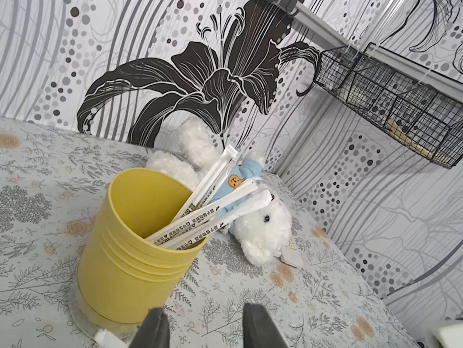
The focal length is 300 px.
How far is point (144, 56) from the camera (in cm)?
63.4
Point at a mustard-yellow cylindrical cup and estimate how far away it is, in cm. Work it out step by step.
Pixel: (132, 273)
Edges: (92, 229), (188, 267)
Size in the image = sqrt((188 - 92)^2 + (267 - 229)^2) = 103 px
Actual size ≈ 10.0 cm
Distance from the camera = focal length * actual size / size in the image = 300 * 10.0 / 103 = 29.1 cm
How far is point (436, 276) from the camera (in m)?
0.68
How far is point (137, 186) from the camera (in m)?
0.35
